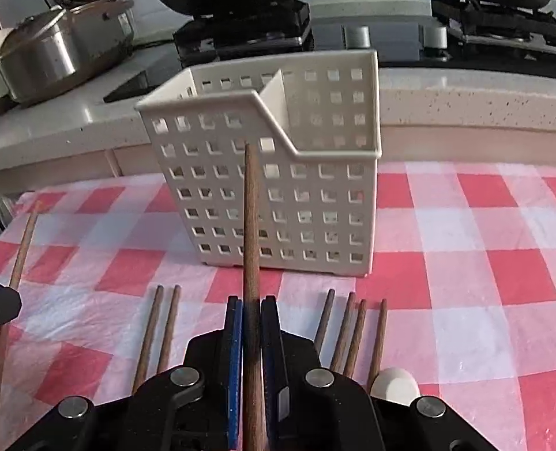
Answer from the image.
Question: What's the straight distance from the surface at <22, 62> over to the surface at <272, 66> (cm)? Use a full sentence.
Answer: distance from the surface at <22, 62> to the surface at <272, 66> is roughly 62.0cm

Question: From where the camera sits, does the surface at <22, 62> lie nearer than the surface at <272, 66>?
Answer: No.

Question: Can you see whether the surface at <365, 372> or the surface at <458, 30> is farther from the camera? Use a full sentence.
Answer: Of the surface at <365, 372> and the surface at <458, 30>, the more remote from the camera is the surface at <458, 30>.

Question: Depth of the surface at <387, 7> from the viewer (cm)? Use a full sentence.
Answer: The surface at <387, 7> sits 71.7cm from the camera.

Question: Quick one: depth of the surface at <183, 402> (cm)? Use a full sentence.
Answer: The estimated depth of the surface at <183, 402> from the camera is 7.1cm.

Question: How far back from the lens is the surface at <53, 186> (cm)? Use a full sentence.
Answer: The surface at <53, 186> is at a depth of 48.3cm.

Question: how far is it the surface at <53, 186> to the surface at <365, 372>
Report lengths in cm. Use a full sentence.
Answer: Taking depth into account, the surface at <53, 186> and the surface at <365, 372> are 51.9cm apart.

